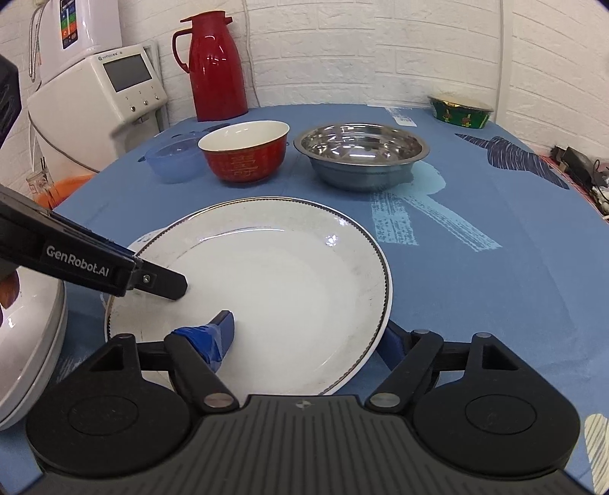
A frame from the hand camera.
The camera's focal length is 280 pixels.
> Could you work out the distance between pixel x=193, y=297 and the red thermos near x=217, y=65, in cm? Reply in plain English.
Close to 63.1 centimetres.
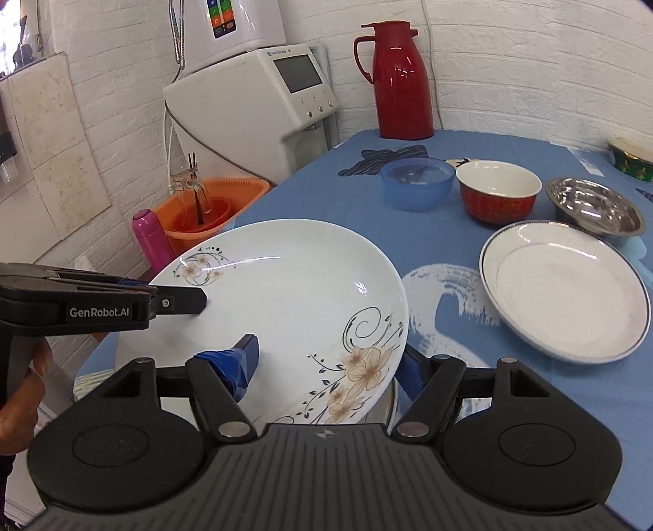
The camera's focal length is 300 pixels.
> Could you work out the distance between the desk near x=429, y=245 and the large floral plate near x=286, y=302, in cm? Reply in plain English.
Close to 20.0 centimetres.
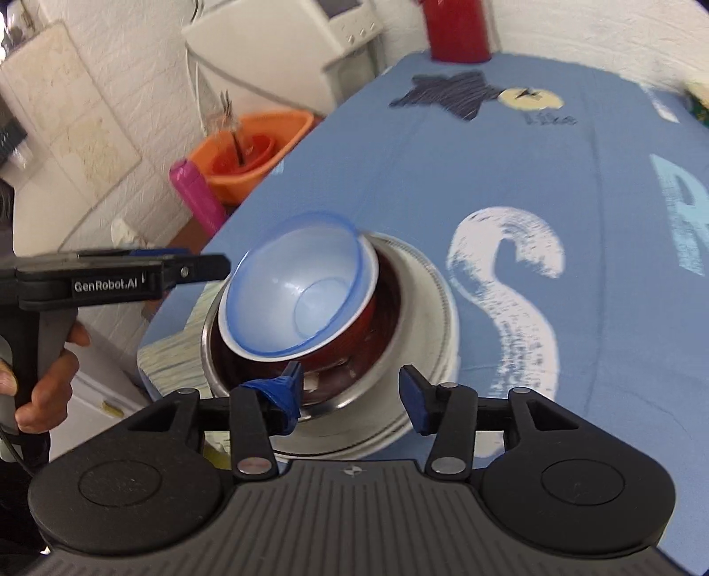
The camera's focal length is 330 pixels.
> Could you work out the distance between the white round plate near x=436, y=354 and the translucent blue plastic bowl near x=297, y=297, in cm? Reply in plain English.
Close to 8.9 centimetres.
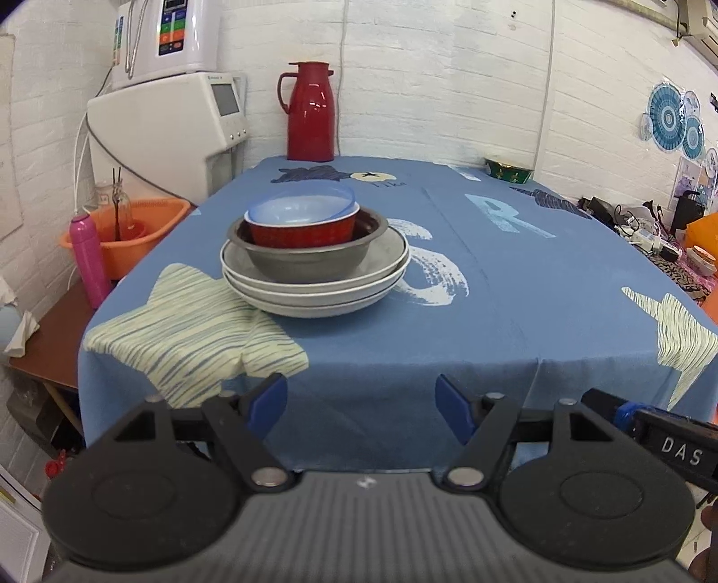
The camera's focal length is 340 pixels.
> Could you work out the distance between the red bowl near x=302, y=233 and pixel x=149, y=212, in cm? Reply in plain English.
Close to 77.6 centimetres.
